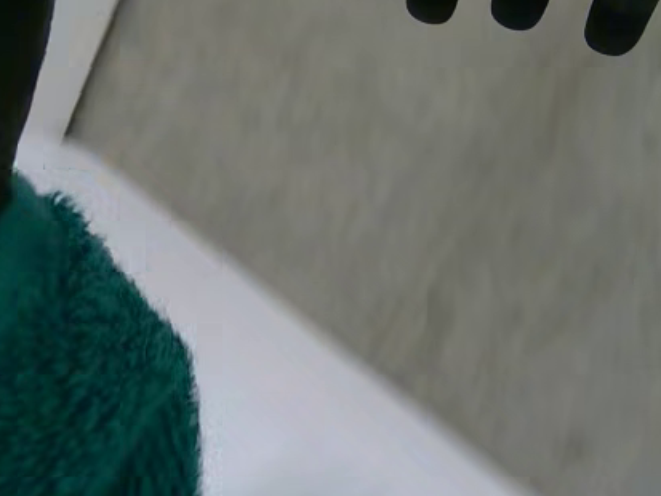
[request] Taking the spot at x=556, y=236 as the closer one, how much farther is the spot at x=248, y=4?
(1) 34.3 centimetres
(2) 15.8 centimetres
[reply] (2)
[request] How far does the spot at x=511, y=196 lie from the point of view of this shot?
(1) 100.0 centimetres
(2) 62.8 centimetres
(3) 159.1 centimetres
[reply] (2)
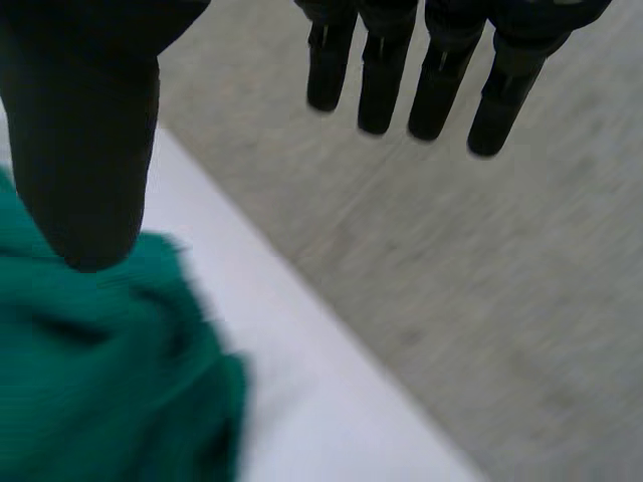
[request] Taking the spot at x=342, y=377 as the closer one, how much farther is the spot at x=359, y=144?
(1) 7.8 centimetres
(2) 14.9 centimetres
[reply] (2)
[request] How far does the spot at x=606, y=395 lie from the point of view of this shot?
(1) 70.9 centimetres
(2) 49.5 centimetres
[reply] (2)
